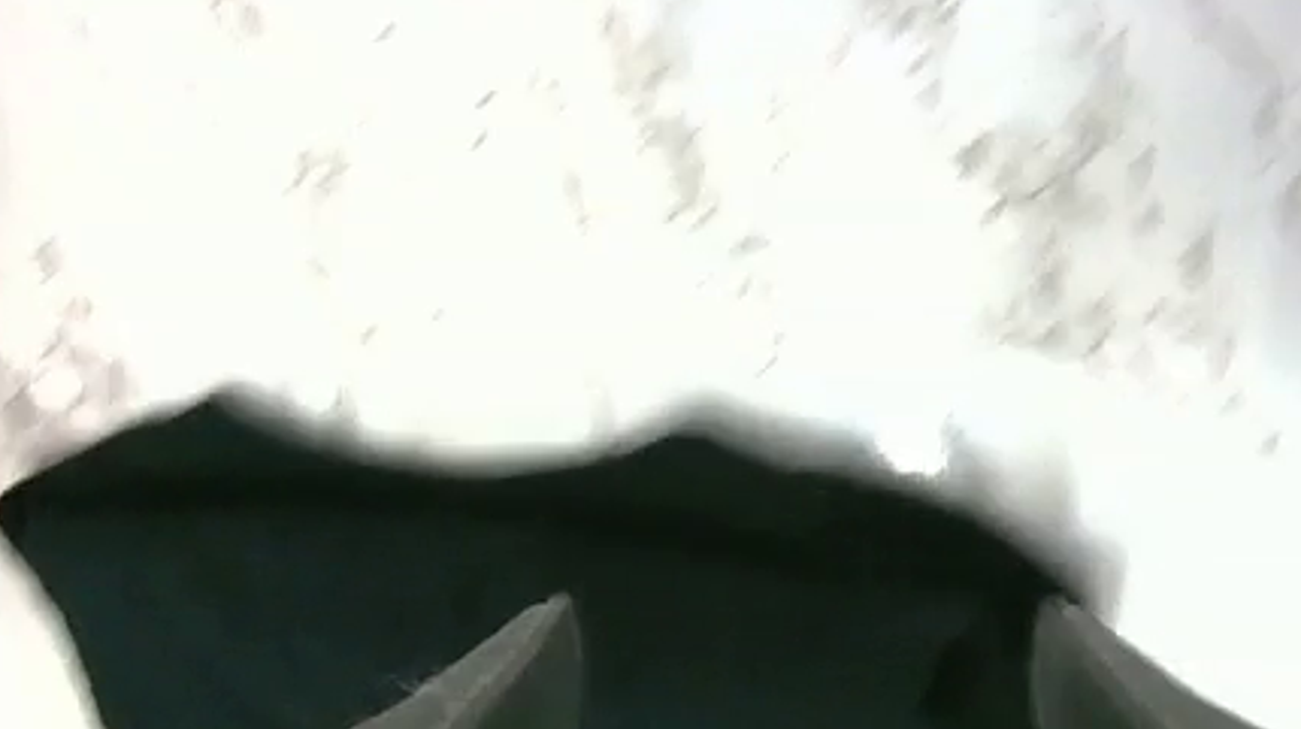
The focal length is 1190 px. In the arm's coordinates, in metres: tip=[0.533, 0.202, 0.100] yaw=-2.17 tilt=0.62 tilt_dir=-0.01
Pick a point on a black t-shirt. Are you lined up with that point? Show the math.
Black t-shirt: pixel (313, 603)
Going straight down, the gripper lands at: (966, 442)
Offset right in the image: about -0.149 m
Offset up in the image: about -0.052 m
Image right, in the arm's axes = (cos(yaw), sin(yaw)) = (cos(-2.17), sin(-2.17)) = (-0.564, -0.826)
Image up, in the arm's axes = (-sin(yaw), cos(yaw)) = (0.826, -0.564)
Move = offset right * image right + offset up * image up = -0.149 * (-0.564, -0.826) + (-0.052) * (0.826, -0.564) = (0.041, 0.152) m
Target = tip + move = (0.533, 0.202) + (0.041, 0.152) = (0.574, 0.354) m
Length of the move = sqrt(0.041^2 + 0.152^2) = 0.157 m
Lined up (within 0.02 m)? 0.157 >= 0.02, so no
